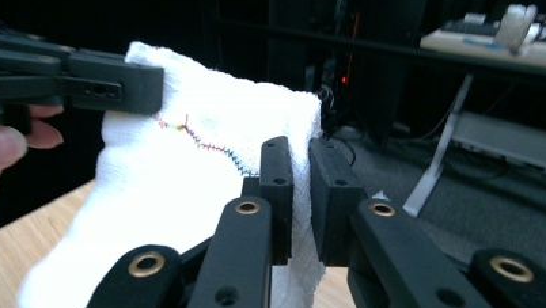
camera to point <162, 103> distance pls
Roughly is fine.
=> 6 in
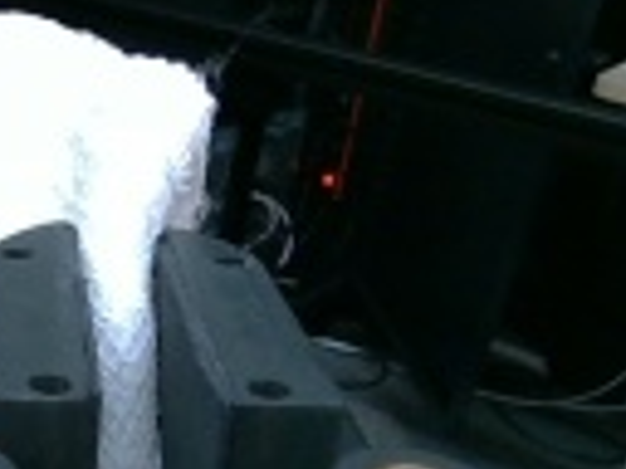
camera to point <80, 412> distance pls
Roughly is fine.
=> 3 in
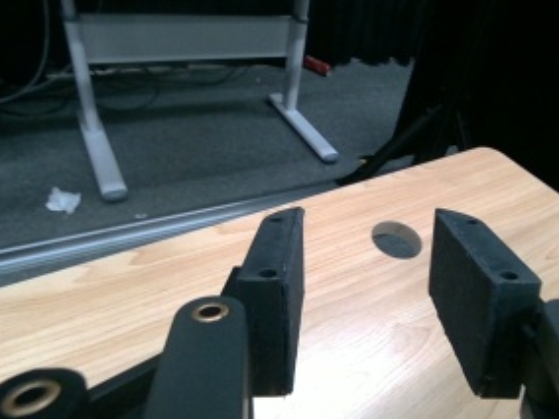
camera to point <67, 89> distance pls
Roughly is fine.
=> 69 in
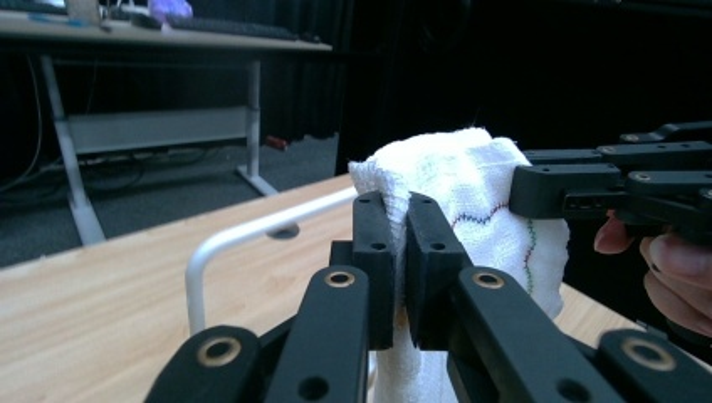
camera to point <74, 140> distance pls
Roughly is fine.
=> 54 in
